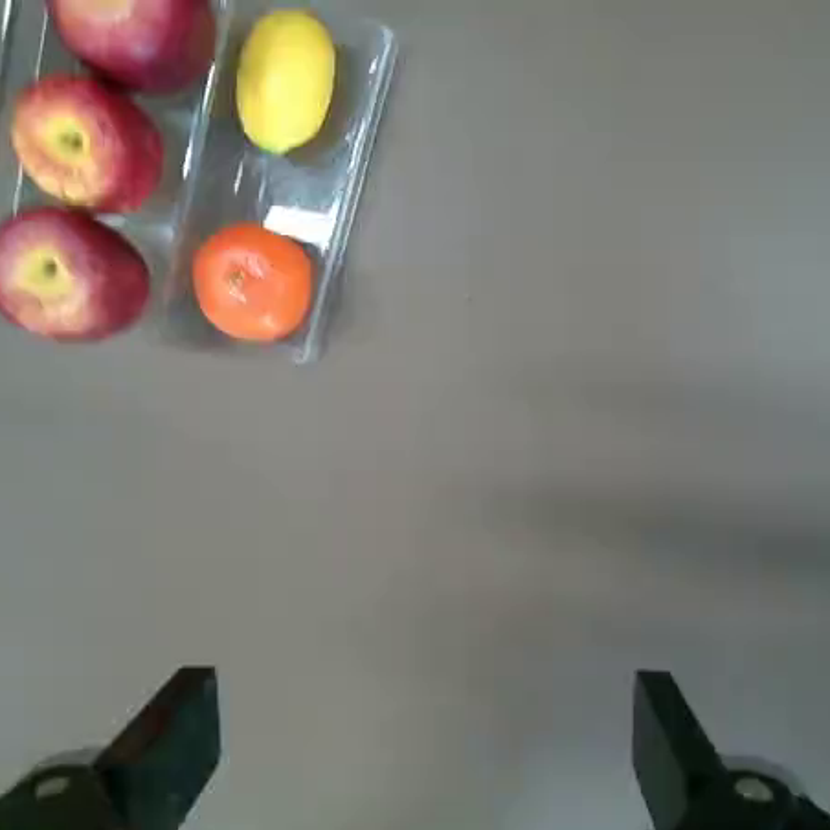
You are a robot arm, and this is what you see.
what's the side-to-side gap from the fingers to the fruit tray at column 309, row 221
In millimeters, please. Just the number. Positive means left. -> 112
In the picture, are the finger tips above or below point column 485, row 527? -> below
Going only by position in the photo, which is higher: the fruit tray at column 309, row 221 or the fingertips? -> the fruit tray at column 309, row 221
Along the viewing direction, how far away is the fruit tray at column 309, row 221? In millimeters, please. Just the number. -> 512
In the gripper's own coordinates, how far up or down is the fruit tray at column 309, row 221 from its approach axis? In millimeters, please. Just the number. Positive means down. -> -169
